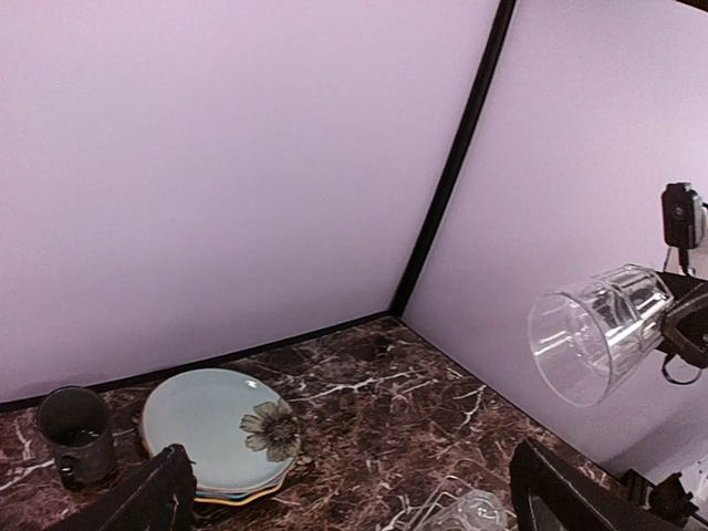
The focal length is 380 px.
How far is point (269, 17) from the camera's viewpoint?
1.352 ft

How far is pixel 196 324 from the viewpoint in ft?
1.896

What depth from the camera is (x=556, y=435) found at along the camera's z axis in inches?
28.54

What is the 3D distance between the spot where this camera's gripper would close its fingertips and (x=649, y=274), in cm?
24.0

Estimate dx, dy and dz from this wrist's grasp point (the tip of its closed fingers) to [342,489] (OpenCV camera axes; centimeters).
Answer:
(-0.5, 24.7, 36.2)

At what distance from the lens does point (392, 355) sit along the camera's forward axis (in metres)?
0.781

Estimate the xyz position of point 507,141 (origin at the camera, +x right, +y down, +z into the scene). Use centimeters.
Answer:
(36.5, -28.2, 76.8)

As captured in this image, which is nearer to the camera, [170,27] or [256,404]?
[170,27]

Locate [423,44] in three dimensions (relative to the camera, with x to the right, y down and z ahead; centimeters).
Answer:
(14.7, -41.5, 61.7)

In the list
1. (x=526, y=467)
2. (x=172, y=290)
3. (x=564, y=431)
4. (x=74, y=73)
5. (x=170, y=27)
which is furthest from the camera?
(x=564, y=431)

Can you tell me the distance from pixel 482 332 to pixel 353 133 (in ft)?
1.797

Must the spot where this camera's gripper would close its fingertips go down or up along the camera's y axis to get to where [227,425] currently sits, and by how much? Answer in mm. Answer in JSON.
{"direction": "down", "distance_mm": 145}

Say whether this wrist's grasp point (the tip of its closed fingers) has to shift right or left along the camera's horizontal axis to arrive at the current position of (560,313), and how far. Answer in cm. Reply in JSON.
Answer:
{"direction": "right", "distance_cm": 14.7}

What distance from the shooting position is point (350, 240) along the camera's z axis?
2.462 ft

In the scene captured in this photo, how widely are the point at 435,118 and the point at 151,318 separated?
0.663 metres

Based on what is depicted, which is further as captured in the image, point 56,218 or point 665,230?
point 56,218

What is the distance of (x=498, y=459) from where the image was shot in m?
0.569

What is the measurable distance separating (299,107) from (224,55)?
0.147 metres

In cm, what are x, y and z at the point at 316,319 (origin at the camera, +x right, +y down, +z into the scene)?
(-5.8, 11.0, 79.8)

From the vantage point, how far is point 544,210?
0.727m

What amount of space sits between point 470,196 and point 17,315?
0.898 metres

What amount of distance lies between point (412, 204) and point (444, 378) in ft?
1.279

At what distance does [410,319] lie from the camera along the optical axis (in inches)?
39.37

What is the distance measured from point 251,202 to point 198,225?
8.8 cm

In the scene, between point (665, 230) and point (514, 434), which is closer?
point (665, 230)

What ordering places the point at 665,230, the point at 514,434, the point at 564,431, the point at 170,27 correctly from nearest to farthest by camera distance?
the point at 665,230, the point at 170,27, the point at 514,434, the point at 564,431

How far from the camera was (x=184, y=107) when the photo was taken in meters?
0.407
